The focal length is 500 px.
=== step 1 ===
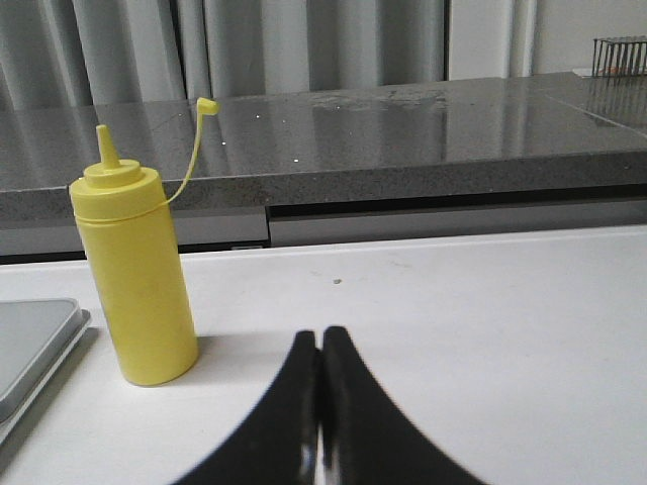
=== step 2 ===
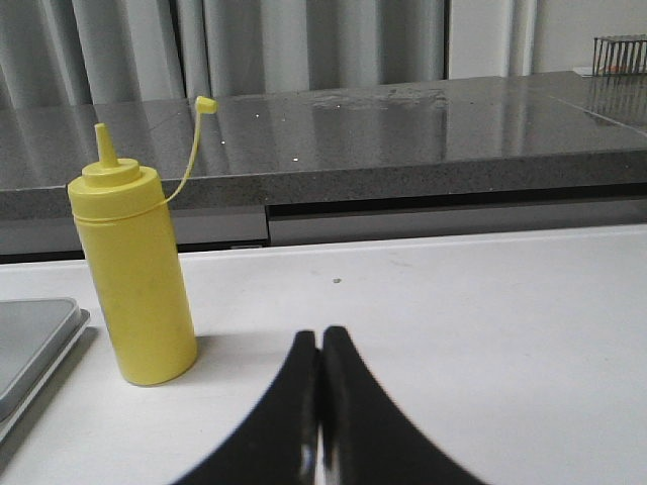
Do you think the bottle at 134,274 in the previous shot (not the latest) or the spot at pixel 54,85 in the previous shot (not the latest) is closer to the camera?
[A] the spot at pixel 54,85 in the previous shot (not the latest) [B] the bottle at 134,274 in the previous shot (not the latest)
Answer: [B] the bottle at 134,274 in the previous shot (not the latest)
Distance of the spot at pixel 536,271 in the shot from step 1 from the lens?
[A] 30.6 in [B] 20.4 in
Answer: [B] 20.4 in
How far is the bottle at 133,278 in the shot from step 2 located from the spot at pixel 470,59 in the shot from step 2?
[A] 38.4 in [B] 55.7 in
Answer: [A] 38.4 in
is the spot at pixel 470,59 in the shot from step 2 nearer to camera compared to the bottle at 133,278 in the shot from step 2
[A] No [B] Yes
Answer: [A] No
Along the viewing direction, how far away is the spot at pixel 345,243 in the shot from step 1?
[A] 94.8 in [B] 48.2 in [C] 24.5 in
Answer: [C] 24.5 in
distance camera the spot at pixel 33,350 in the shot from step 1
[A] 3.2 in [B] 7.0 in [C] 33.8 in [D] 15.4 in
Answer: [D] 15.4 in
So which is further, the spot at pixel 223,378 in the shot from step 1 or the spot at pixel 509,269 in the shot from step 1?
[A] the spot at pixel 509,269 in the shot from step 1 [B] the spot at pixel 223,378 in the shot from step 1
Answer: [A] the spot at pixel 509,269 in the shot from step 1
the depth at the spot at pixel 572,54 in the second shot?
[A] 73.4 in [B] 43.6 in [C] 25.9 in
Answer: [B] 43.6 in
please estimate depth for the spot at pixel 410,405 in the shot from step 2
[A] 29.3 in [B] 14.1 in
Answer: [B] 14.1 in
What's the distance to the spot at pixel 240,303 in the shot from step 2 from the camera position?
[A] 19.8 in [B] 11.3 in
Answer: [A] 19.8 in
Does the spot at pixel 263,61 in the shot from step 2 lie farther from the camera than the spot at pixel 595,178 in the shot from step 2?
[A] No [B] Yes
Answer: [B] Yes
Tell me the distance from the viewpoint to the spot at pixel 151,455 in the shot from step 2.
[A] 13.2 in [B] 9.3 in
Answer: [A] 13.2 in
